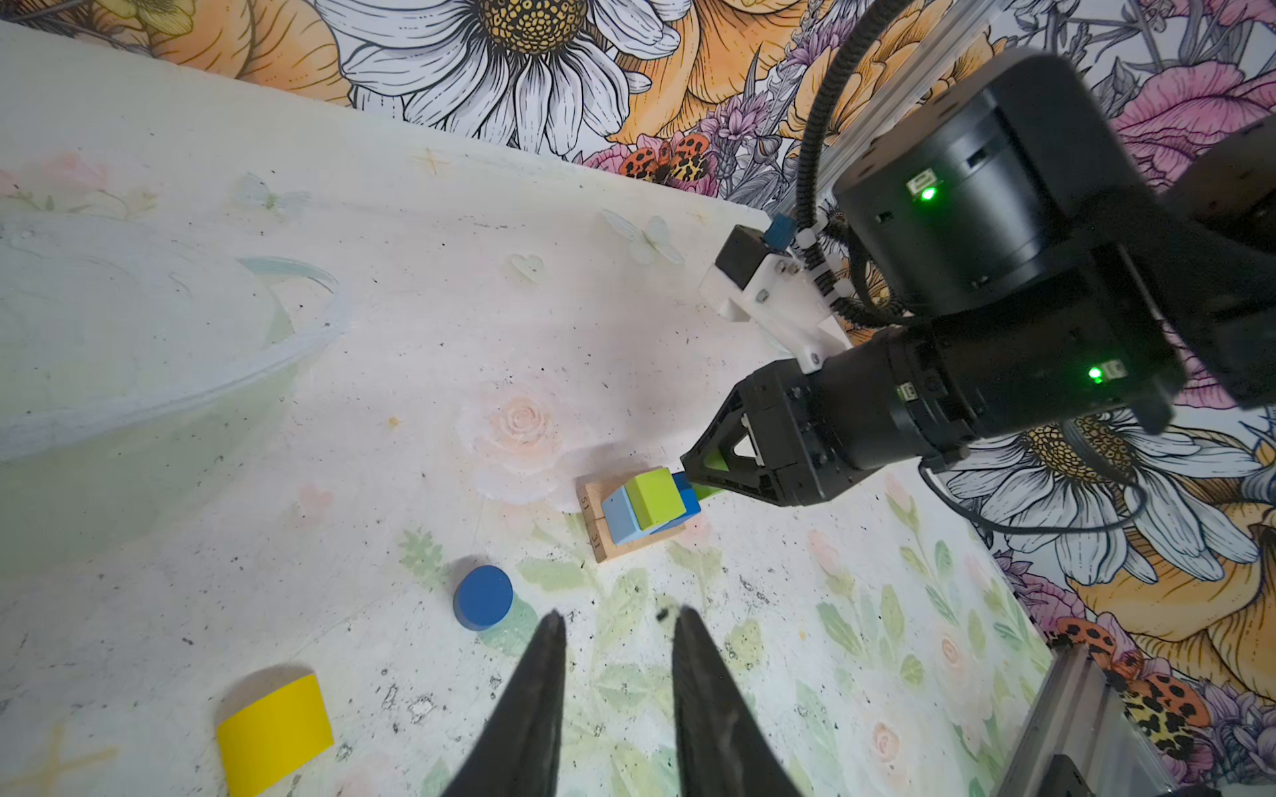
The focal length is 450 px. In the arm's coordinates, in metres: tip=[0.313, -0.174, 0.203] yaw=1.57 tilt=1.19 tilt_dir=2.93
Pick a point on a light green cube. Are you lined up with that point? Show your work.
Light green cube: at (653, 491)
Going straight down, the gripper lands at: (439, 718)
Error right in the image ≈ 0.094 m
Error up in the image ≈ 0.110 m
Image right, in the arm's axes = (cos(yaw), sin(yaw)) = (cos(1.57), sin(1.57)) = (0.001, 1.000)
Image up, in the arm's axes = (-sin(yaw), cos(yaw)) = (-1.000, 0.001)
Move = error right × image right + error up × image up = 0.094 × (0.001, 1.000) + 0.110 × (-1.000, 0.001) = (-0.110, 0.094) m
Target = tip + move = (0.313, -0.174) + (-0.110, 0.094) = (0.203, -0.080) m
Distance to move = √((-0.110)² + 0.094²) = 0.145 m
Lined up (within 0.02 m)? 0.145 ≥ 0.02, so no
